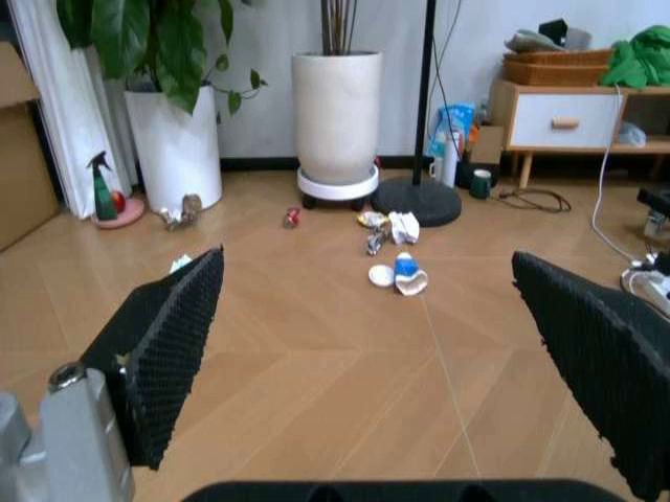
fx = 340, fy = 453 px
**Question:** What's the distance to the spot at pixel (656, 173) from the camera position, in feet?
**Answer:** 6.2

**Question:** How far does the spot at pixel (60, 49) lie from the point of view of this shot, in feet?
**Answer:** 4.4

**Question:** What's the depth of the spot at pixel (380, 264) in this frame, in feet?
**Answer:** 4.1

